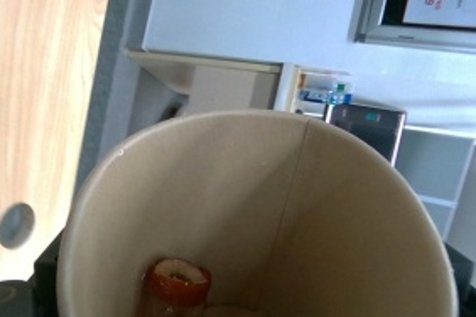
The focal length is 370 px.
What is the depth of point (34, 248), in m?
0.416
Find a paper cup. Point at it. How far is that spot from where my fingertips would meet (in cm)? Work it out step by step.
Where the fingertips would meet: at (232, 218), depth: about 11.2 cm
Paper cup: at (252, 248), depth: about 13.8 cm
Ahead = object depth - fingertip depth = 13.8 - 11.2 = 2.6 cm
Right of the fingertips: about 1.0 cm
Down from the fingertips: about 1.3 cm
Distance = sqrt(ahead^2 + right^2 + down^2) = sqrt(2.6^2 + 1.0^2 + 1.3^2) = 3.1 cm
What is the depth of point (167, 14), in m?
1.510
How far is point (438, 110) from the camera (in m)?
1.519
